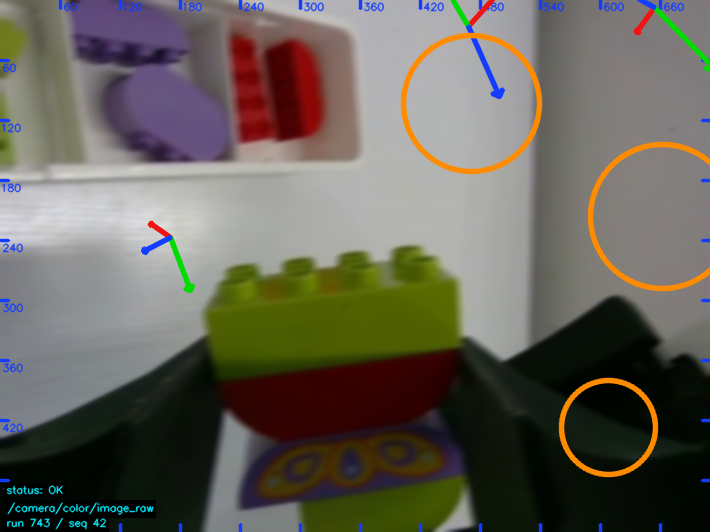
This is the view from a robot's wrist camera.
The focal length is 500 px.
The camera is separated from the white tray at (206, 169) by 269 mm.
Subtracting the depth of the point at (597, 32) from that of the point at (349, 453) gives -523 mm.
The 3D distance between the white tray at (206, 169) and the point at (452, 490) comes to 202 mm.
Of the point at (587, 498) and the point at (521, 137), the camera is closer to the point at (587, 498).
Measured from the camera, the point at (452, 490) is 142 mm away.
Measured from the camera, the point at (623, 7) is 636 mm away.
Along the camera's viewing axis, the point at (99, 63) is 278 mm out.
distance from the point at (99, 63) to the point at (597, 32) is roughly 626 mm
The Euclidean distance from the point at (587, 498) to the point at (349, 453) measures 87 mm.
